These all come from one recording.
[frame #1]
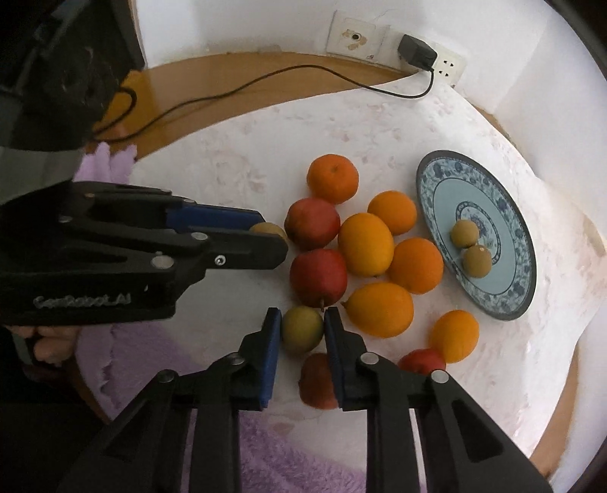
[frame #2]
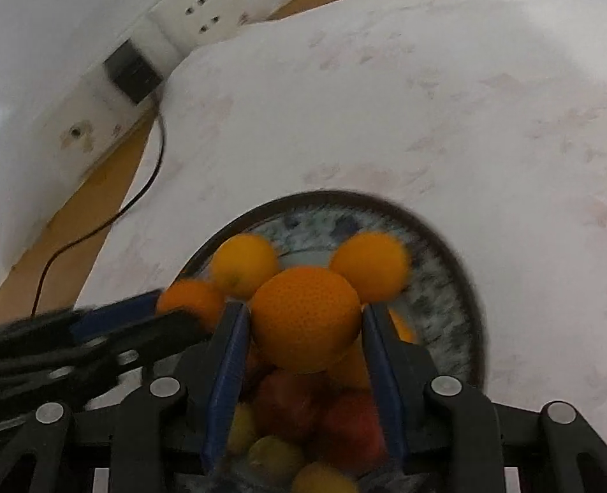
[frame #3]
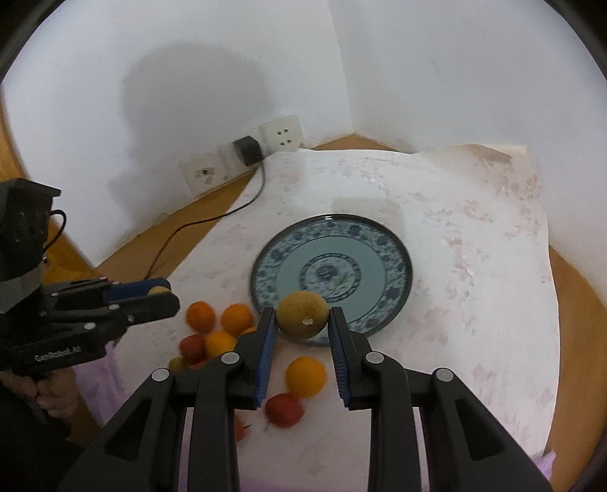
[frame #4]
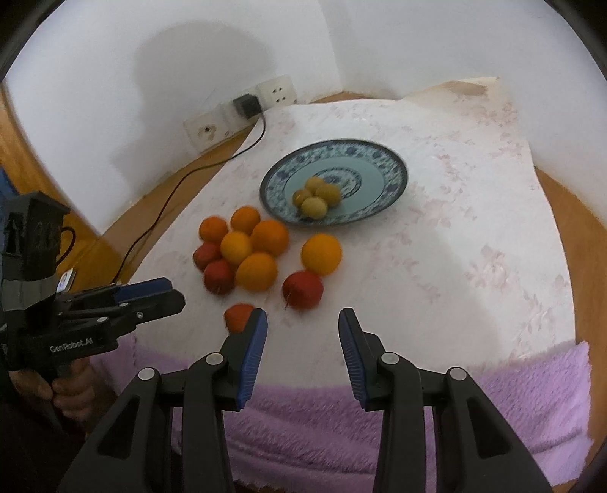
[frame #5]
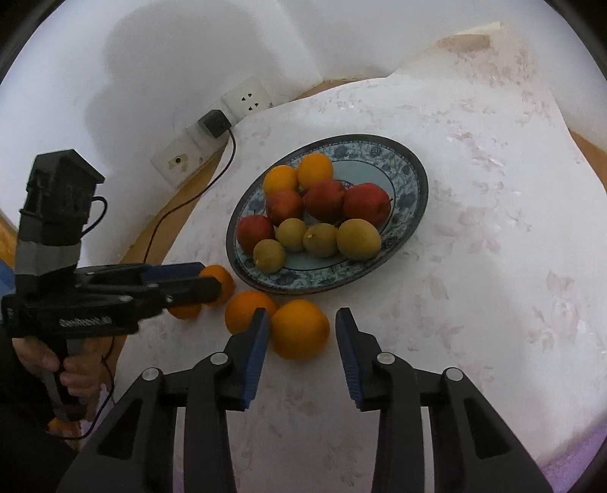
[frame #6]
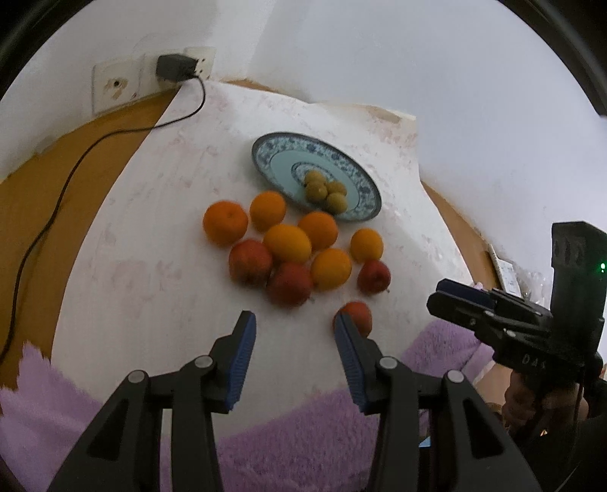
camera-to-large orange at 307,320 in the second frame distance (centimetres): 11
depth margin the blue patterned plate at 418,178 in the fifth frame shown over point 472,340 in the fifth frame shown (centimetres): 5
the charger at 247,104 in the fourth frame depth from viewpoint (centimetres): 39
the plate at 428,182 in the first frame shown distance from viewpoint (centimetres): 18
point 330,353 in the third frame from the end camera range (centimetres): 16
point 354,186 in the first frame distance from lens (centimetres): 15
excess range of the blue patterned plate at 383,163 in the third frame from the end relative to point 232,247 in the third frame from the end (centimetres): 5
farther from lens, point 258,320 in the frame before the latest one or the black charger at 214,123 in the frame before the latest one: black charger at 214,123 in the frame before the latest one
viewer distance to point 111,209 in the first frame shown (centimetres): 9
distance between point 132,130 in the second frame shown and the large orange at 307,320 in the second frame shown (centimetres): 38
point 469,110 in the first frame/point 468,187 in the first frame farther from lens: point 469,110 in the first frame
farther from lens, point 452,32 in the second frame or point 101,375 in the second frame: point 452,32 in the second frame
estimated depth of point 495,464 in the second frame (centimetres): 6
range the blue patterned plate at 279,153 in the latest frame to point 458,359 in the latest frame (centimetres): 33
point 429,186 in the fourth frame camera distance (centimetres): 24
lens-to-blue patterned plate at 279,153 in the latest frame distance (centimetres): 28
